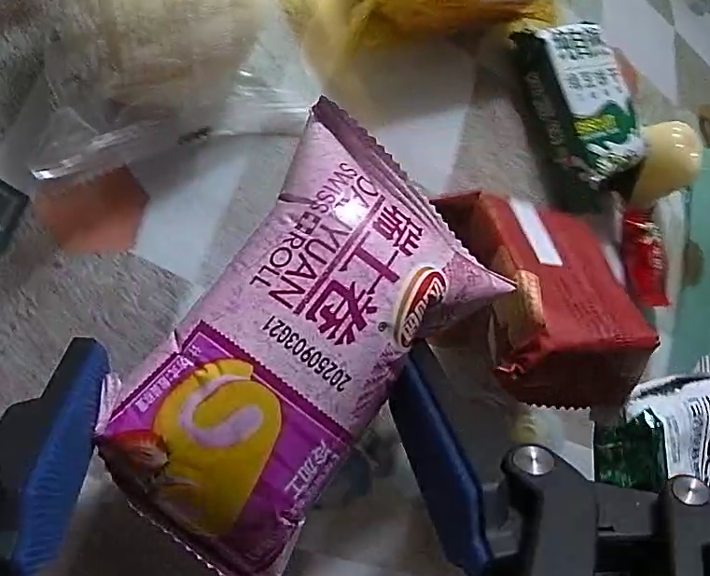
Q1. What's the range from the camera to the spot at pixel [580, 381]?
A1. 14.1 centimeters.

Q2. What's the range from the camera to the wrapped bun at [152, 20]?
A2. 12.0 centimeters.

Q3. What's the range from the camera to the spot at pixel [463, 62]?
A3. 20.6 centimeters.

Q4. What's the range from the camera to the pink Swiss roll pack at [303, 337]?
A4. 10.5 centimeters.

